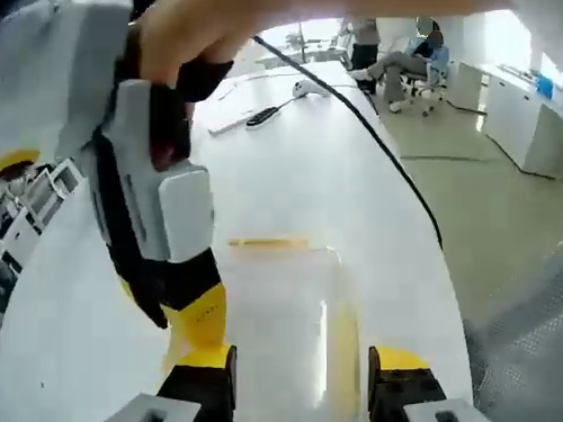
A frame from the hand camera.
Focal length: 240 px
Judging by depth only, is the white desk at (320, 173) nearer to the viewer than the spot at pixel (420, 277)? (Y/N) N
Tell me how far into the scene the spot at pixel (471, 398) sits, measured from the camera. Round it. ~0.09 metres
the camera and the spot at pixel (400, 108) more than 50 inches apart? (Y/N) Y
